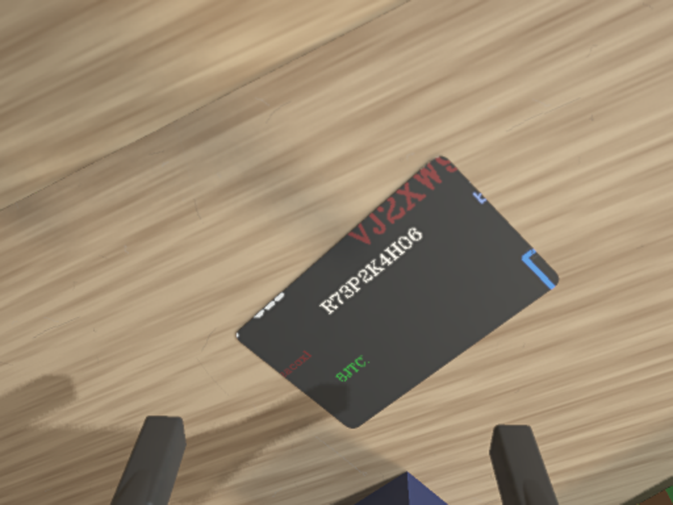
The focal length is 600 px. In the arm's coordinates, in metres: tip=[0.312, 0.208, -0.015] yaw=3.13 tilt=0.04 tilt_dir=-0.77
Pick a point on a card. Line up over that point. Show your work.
Card: pixel (398, 296)
Going straight down, the gripper lands at: (344, 326)
Offset right in the image ≈ 0.016 m
Offset up in the image ≈ 0.011 m
Image right, in the arm's axes = (cos(yaw), sin(yaw)) = (cos(3.13), sin(3.13)) = (-1.000, 0.012)
Image up, in the arm's axes = (-sin(yaw), cos(yaw)) = (-0.012, -1.000)
Move = offset right × image right + offset up × image up = 0.016 × (-1.000, 0.012) + 0.011 × (-0.012, -1.000) = (-0.016, -0.011) m
New position = tip + move = (0.312, 0.208) + (-0.016, -0.011) = (0.296, 0.197) m
Length of the move = √((-0.016)² + (-0.011)²) = 0.019 m
Lined up to begin with (within 0.02 m)? 0.019 < 0.02, so yes
